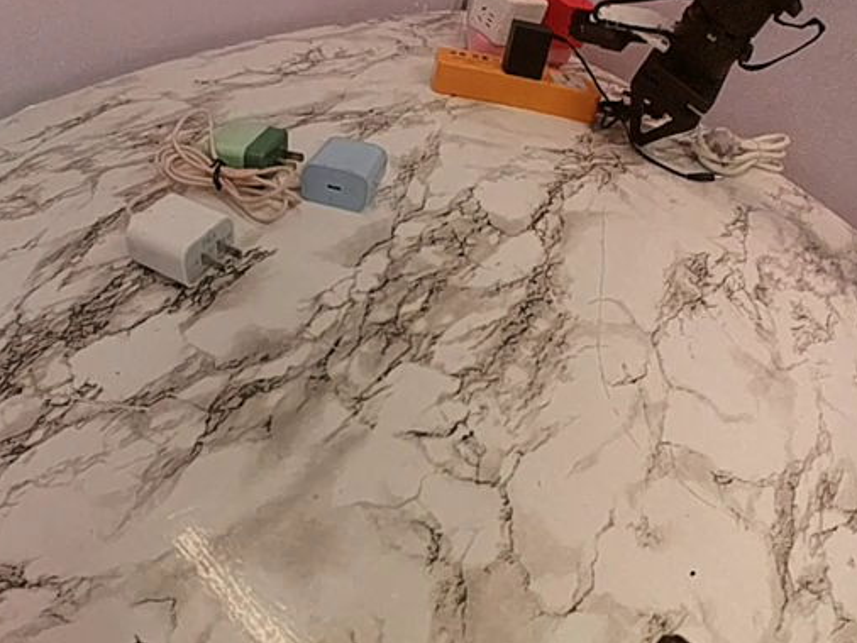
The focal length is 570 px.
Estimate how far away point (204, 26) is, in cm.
48.7
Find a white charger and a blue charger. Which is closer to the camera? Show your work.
White charger: at (178, 237), depth ≈ 26.2 cm
Blue charger: at (344, 173), depth ≈ 31.9 cm
Depths: 26.2 < 31.9
Closer to the camera: white charger
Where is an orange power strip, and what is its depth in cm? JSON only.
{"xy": [468, 75], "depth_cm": 46.2}
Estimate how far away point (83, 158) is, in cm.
34.6
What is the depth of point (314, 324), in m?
0.27
